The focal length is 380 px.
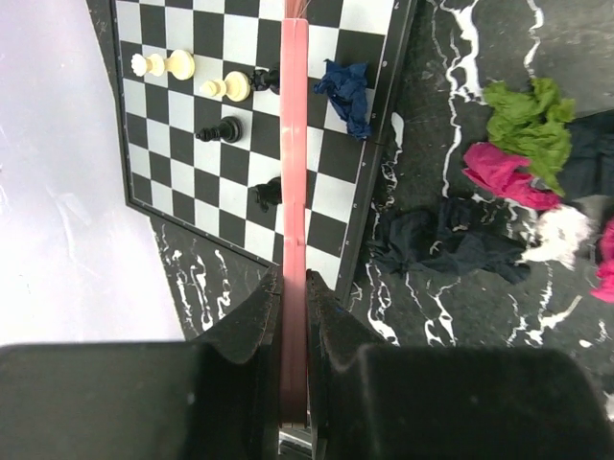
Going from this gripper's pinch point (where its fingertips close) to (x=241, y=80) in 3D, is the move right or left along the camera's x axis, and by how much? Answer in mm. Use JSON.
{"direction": "left", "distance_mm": 47}

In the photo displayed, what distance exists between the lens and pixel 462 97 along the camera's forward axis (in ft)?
0.85

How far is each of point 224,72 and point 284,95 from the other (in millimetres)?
227

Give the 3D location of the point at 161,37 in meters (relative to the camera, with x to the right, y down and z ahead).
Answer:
(-0.131, -0.185, 0.353)

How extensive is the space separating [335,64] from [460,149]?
10.8 centimetres

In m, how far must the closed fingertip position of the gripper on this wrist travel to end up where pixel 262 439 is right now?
0.08

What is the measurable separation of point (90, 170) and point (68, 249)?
0.345 ft

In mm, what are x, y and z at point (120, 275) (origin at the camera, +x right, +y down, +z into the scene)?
(-250, 59, 520)

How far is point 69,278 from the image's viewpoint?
18.30 inches

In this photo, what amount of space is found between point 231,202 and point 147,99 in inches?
5.66

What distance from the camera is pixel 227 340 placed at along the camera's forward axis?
7.8 centimetres

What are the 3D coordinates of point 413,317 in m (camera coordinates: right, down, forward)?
(0.104, 0.077, 0.341)

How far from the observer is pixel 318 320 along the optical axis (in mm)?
93

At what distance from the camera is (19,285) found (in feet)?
1.38

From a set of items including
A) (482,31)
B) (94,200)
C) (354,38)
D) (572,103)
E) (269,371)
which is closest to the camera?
(269,371)

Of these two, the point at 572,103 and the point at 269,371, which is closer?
the point at 269,371

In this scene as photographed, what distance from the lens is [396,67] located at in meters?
0.25

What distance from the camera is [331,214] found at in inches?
12.74

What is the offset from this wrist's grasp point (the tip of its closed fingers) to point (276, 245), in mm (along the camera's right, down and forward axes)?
(-21, -6, 220)

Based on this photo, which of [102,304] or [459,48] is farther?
[102,304]

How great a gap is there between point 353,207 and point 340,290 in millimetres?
84

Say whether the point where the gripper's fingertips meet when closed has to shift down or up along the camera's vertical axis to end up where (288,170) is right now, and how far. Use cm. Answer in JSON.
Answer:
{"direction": "up", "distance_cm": 4.1}

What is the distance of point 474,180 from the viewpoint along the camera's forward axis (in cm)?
26.0

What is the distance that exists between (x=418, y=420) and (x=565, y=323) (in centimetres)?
31.1

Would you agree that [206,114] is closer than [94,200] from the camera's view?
Yes

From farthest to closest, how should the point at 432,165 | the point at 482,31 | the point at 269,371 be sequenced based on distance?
the point at 432,165 > the point at 482,31 > the point at 269,371

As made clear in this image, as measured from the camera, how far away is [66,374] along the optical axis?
32mm
